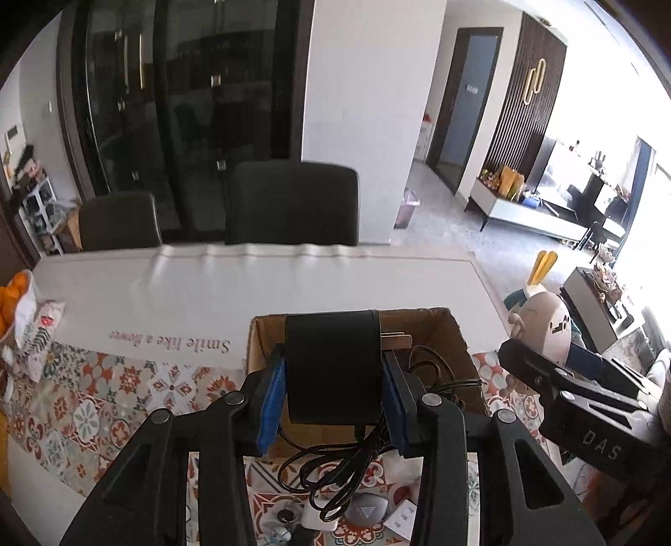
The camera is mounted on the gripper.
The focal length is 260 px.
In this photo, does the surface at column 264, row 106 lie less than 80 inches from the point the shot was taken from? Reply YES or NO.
YES
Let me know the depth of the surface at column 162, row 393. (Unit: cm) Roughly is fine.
around 32 centimeters
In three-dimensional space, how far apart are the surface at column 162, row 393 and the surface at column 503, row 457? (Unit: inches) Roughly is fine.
around 17 inches
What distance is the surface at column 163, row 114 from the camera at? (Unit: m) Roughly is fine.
around 0.96 meters
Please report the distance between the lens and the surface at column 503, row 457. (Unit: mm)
around 48 millimeters
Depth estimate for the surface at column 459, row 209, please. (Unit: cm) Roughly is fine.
around 238 centimeters
